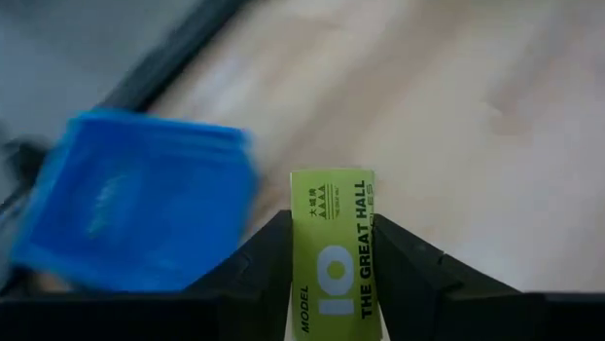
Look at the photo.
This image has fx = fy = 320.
Measured from the camera, the yellow-green box seen at <336, 256> is 9.4 cm away.
The z-distance from the camera to point <284, 11> is 34.7 cm.
In the comparison between point <285, 311> and point <458, 14>, the closer to the camera is point <285, 311>.
From the look of it, point <241, 74> is 33.5 cm from the camera.
Measured point to point, the yellow-green box seen at <336, 256> and point <284, 11> are 32.5 cm apart.
